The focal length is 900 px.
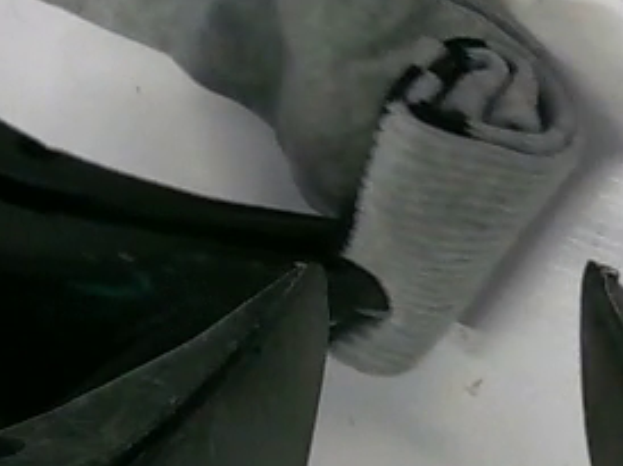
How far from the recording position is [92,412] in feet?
0.308

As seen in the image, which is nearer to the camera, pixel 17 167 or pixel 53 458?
pixel 53 458

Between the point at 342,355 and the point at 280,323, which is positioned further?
the point at 342,355

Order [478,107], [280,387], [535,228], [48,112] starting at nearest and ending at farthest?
1. [280,387]
2. [478,107]
3. [535,228]
4. [48,112]

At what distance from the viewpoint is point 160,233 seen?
0.642 feet

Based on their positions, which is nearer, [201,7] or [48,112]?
[201,7]

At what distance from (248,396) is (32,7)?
267 millimetres

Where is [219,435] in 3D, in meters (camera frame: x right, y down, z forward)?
(-0.009, 0.021, 0.096)

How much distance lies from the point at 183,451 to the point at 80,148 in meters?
0.276

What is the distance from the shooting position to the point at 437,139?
0.519ft

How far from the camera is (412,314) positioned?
0.640ft

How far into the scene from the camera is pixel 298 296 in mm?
135

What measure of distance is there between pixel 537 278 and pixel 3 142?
0.120m

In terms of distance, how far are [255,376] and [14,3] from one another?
0.278m

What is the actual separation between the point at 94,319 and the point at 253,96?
0.075m

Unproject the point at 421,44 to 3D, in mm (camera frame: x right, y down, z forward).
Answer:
(22, -38, 177)

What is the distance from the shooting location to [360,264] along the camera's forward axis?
0.631ft

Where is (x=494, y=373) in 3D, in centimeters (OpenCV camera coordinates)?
(4.5, 3.5, 21.9)

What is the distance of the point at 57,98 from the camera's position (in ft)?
1.142

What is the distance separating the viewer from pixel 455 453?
0.241m

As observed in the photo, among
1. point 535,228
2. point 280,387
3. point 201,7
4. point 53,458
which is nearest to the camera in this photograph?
point 53,458

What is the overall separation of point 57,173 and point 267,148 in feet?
0.228

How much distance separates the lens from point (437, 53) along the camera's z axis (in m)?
0.170
